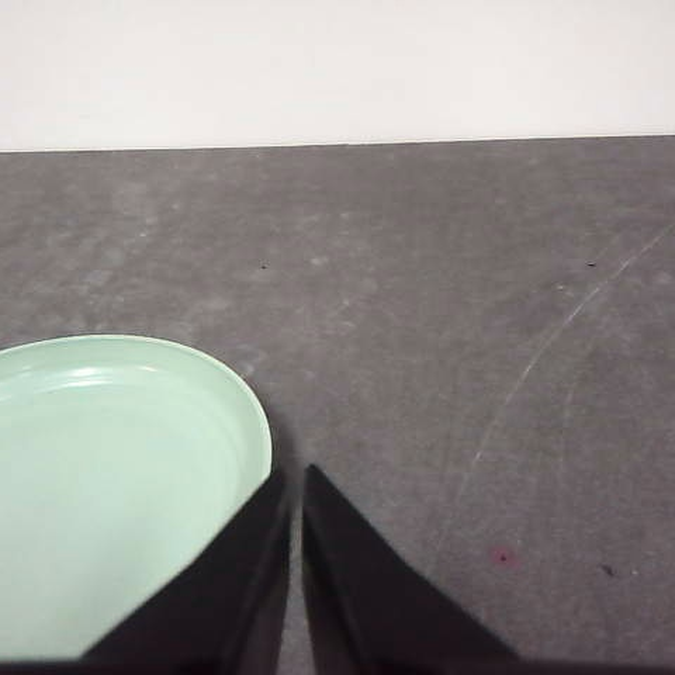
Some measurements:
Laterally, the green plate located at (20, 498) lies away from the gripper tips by 4.8 inches to the left.
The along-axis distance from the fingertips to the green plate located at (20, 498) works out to 5.3 inches.
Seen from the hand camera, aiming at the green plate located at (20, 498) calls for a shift down.
